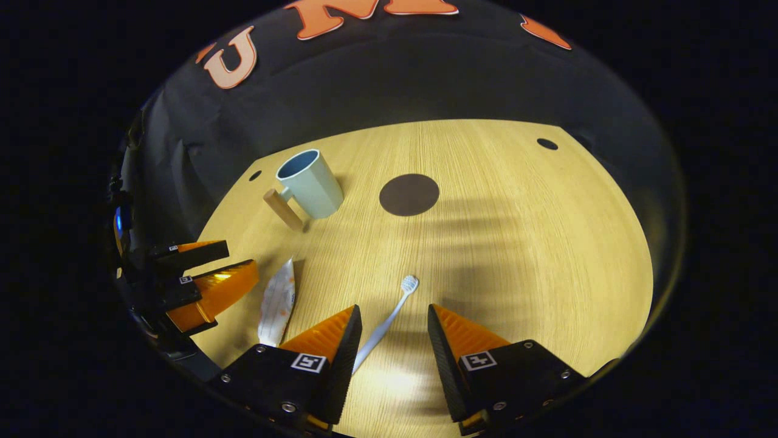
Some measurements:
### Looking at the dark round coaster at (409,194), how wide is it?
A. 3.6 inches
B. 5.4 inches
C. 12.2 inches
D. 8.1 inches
A

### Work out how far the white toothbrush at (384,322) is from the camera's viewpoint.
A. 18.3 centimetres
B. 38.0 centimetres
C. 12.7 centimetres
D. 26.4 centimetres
A

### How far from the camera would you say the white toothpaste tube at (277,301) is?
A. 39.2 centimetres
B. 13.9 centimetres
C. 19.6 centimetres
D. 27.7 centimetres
C

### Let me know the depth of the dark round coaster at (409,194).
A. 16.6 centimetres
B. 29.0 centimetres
B

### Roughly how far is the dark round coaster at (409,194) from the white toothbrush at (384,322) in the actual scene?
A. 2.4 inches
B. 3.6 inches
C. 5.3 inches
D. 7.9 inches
D

